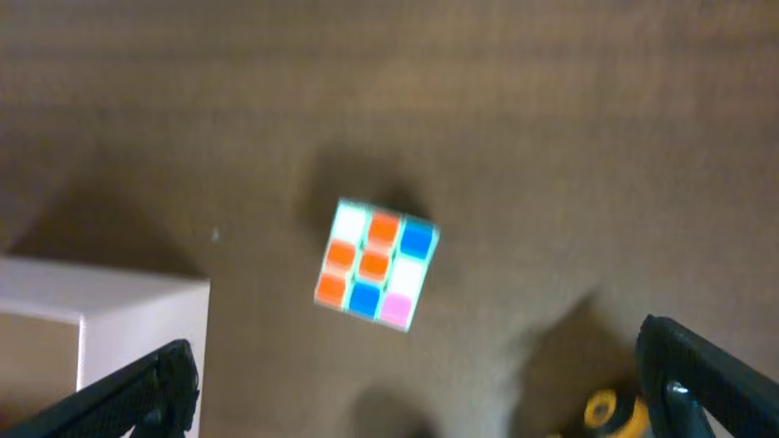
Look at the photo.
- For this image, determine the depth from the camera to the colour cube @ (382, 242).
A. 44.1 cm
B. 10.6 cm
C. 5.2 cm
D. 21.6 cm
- D
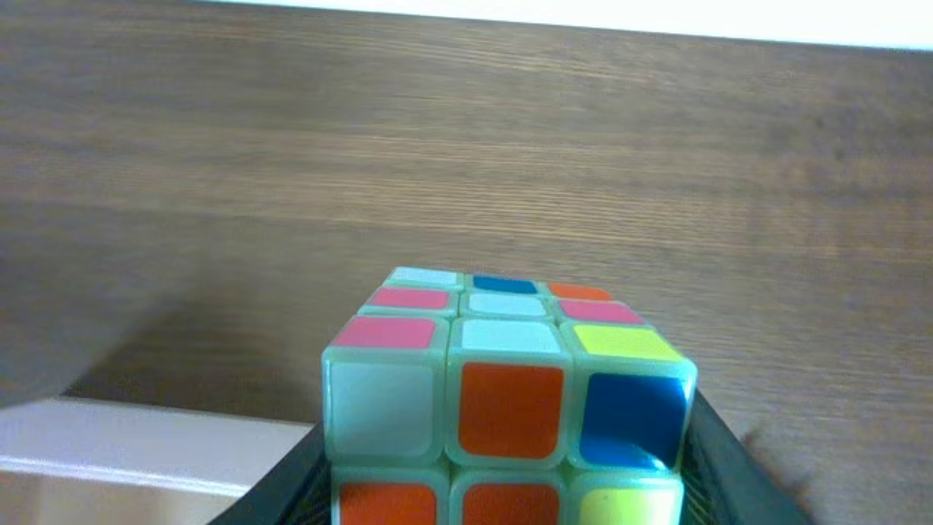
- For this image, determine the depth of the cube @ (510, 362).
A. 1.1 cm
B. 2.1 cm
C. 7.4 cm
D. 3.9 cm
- C
